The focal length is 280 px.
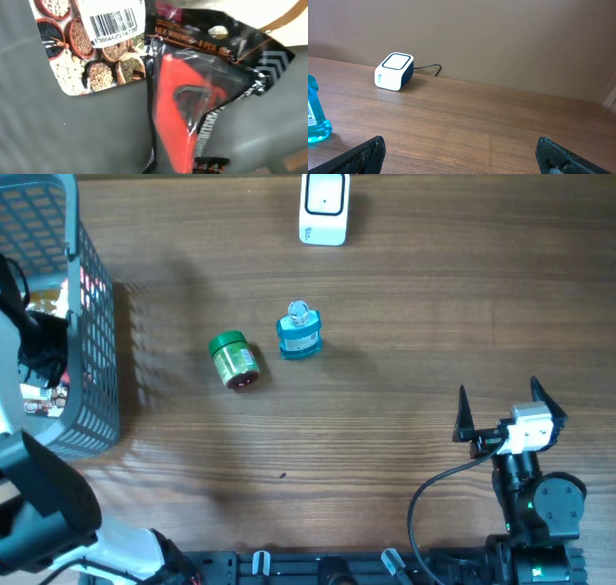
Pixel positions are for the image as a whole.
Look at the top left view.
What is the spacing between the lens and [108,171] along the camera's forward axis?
0.644 ft

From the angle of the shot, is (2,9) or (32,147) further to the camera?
(32,147)

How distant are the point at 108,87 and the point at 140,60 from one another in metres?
0.027

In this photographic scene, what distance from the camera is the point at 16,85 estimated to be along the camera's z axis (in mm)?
185

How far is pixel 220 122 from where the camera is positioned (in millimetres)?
184

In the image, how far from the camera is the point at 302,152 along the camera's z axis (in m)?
0.175

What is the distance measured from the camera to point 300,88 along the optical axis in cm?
17.7

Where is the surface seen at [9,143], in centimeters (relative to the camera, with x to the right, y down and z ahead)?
(-9.5, 3.8, 19.5)

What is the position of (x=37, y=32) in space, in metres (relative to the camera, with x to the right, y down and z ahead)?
(-0.066, -0.031, 0.175)

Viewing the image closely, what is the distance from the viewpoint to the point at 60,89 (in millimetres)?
184

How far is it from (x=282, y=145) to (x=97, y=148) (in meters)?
0.127

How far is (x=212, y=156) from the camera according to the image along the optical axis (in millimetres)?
188

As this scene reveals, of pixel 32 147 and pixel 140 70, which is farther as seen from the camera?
pixel 32 147

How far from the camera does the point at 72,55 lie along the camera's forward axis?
0.574ft

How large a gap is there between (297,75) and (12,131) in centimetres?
18.9

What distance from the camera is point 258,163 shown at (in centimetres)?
18.4

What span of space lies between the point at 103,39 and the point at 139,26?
0.073 ft

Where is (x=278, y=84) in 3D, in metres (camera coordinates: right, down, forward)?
(0.082, -0.002, 0.176)

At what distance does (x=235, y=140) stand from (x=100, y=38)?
0.108m

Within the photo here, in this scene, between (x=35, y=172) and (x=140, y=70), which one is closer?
(x=140, y=70)

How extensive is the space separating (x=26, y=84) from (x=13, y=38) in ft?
0.091
